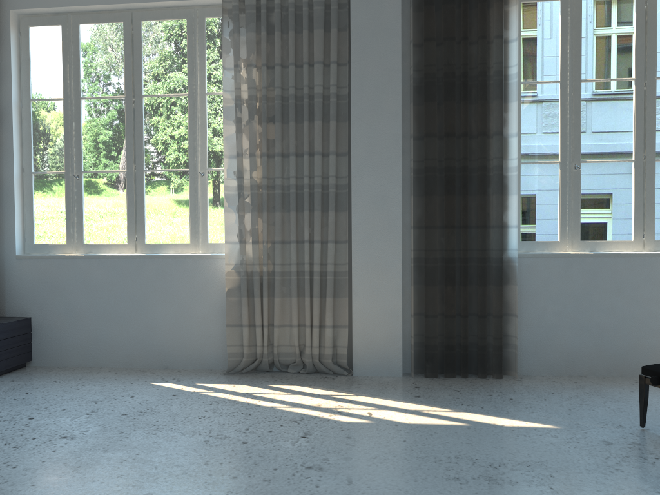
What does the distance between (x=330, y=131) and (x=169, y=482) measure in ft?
8.98

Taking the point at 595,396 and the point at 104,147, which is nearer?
the point at 595,396

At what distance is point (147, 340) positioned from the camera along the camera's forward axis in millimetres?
4613

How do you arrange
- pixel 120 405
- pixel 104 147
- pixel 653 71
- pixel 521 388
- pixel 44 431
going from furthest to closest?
pixel 104 147 → pixel 653 71 → pixel 521 388 → pixel 120 405 → pixel 44 431

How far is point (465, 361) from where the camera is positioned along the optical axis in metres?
4.21

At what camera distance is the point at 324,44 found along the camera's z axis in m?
4.34

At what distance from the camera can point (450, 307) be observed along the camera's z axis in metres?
4.21

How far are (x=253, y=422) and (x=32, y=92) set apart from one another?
135 inches

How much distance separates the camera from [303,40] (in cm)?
431

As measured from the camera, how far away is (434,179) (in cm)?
420

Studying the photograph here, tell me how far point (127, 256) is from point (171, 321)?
2.09 ft

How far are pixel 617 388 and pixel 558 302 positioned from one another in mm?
712

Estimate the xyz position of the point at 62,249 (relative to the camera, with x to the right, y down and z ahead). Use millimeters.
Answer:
(-2230, -47, 4770)

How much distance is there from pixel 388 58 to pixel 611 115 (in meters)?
1.72

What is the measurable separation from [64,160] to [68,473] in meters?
2.99

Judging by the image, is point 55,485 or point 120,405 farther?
point 120,405

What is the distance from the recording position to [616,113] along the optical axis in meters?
4.27

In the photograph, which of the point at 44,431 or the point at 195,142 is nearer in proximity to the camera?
the point at 44,431

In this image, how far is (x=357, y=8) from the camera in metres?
4.23

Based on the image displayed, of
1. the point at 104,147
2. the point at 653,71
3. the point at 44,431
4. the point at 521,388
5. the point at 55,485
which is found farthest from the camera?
the point at 104,147

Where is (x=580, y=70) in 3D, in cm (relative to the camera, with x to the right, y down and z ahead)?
(188, -138, 428)

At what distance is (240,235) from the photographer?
437 centimetres

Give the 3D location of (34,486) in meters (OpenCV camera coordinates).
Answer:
(-1.26, 0.99, 2.43)
